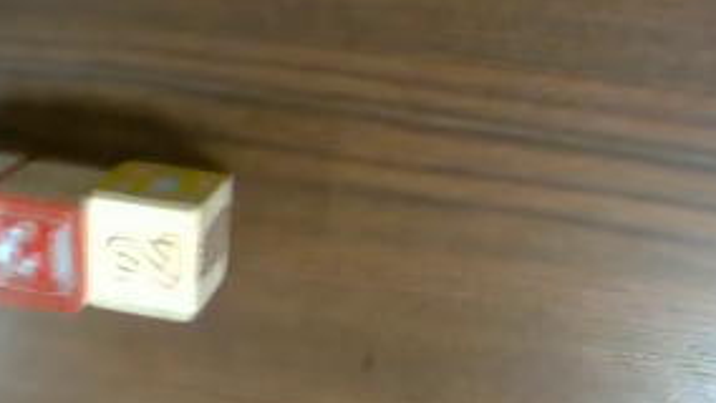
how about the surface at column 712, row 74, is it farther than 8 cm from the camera yes
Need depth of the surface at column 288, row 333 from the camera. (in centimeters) Roughly 24 cm from the viewpoint.
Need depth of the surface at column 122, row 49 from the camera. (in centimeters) It's about 21 cm away.
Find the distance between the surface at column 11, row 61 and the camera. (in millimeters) Roughly 218 mm from the viewpoint.
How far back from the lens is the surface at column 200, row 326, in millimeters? Around 238 mm.
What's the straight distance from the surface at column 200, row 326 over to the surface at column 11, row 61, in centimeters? ~9 cm
